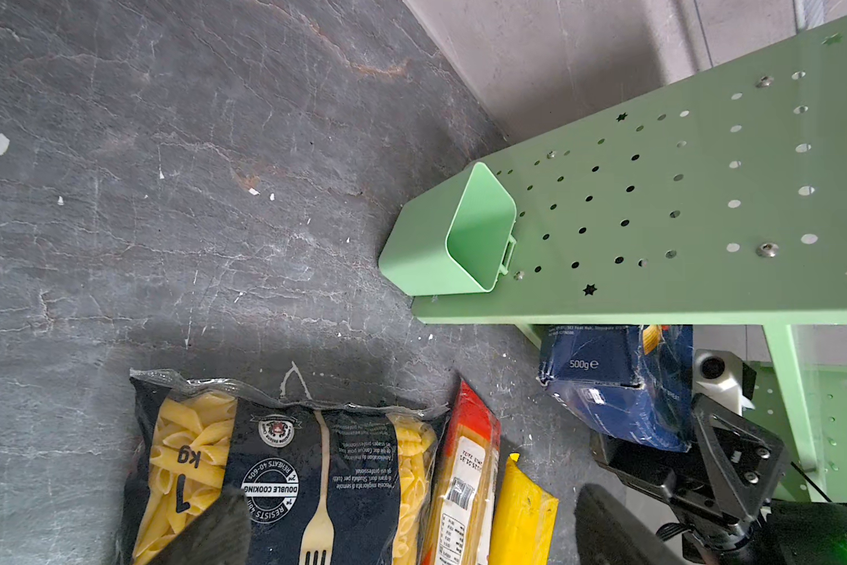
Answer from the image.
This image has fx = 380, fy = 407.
<question>Is the penne bag located at [331, 468] on the gripper's right or left side?</question>
<answer>left</answer>
<question>How far off is the penne bag located at [331, 468] from whoever took this picture?</question>
<answer>231 millimetres</answer>
